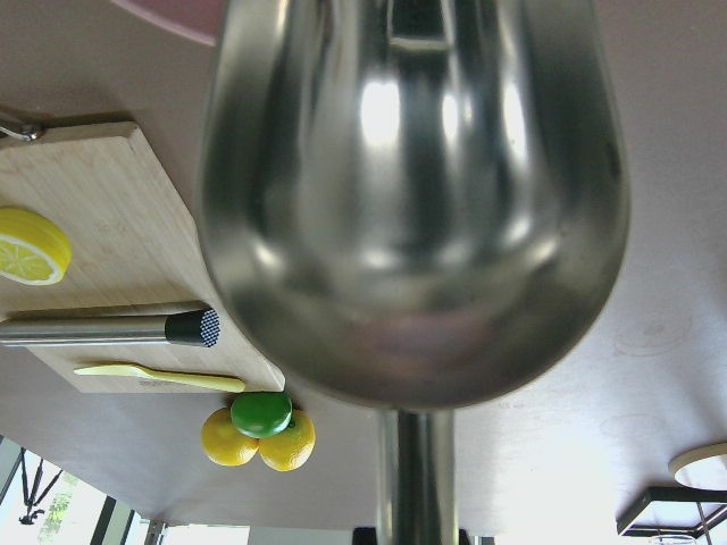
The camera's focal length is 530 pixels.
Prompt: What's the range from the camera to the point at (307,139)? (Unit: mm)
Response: 113 mm

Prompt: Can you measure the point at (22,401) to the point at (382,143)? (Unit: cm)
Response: 72.8 cm

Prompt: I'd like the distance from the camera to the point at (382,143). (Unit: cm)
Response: 11.7 cm

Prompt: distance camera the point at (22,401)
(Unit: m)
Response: 0.664 m

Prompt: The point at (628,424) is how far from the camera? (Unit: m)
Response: 0.591 m

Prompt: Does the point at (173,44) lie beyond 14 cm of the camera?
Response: Yes

